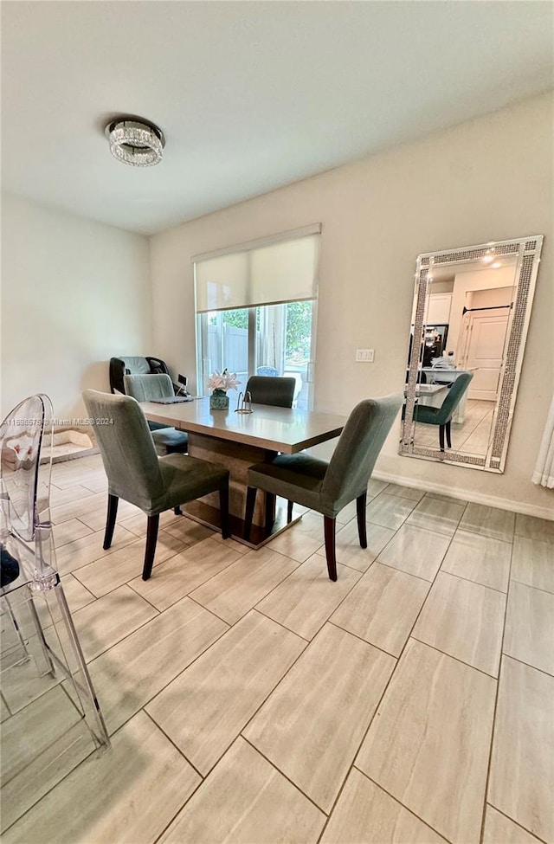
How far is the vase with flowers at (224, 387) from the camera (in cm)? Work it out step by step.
Endpoints: (226, 368), (225, 410)
Physical size: about 29.1 cm
Size in pixels = sqrt((226 - 225)^2 + (410 - 368)^2) = 42 px
Focal length: about 320 px
Distance from the camera = focal length * physical size / size in pixels = 320 * 29.1 / 42 = 221.7 cm
